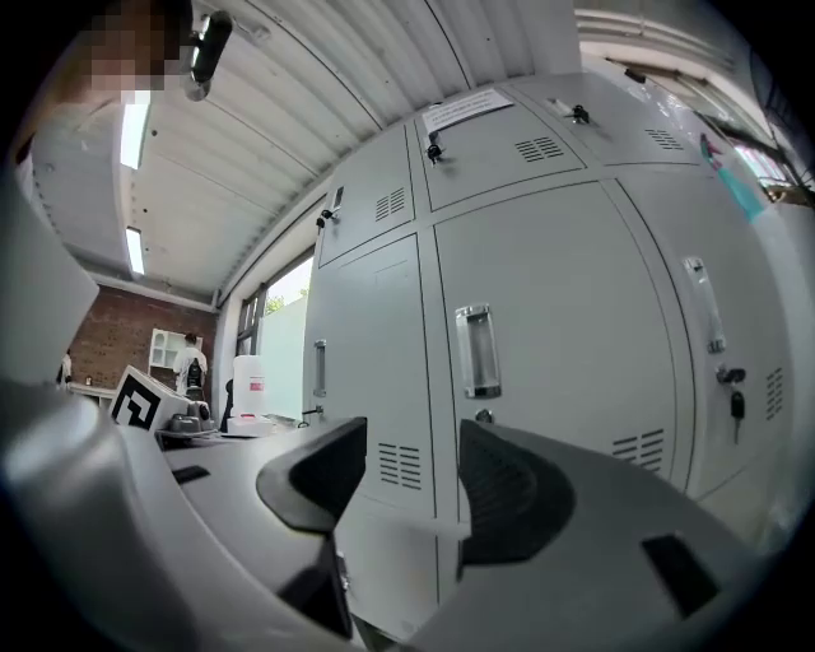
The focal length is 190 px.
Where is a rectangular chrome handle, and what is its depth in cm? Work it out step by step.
Location: (476, 352)
Edge pixels: (471, 305), (483, 397)
Apparent size = sqrt((483 - 471)**2 + (397 - 305)**2) = 93 px
Real size ~ 10.9 cm
Depth = focal length * real size / apparent size = 190 * 10.9 / 93 = 22.3 cm
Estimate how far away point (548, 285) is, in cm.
19.0
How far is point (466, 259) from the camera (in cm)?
24.5
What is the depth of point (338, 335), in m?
0.338
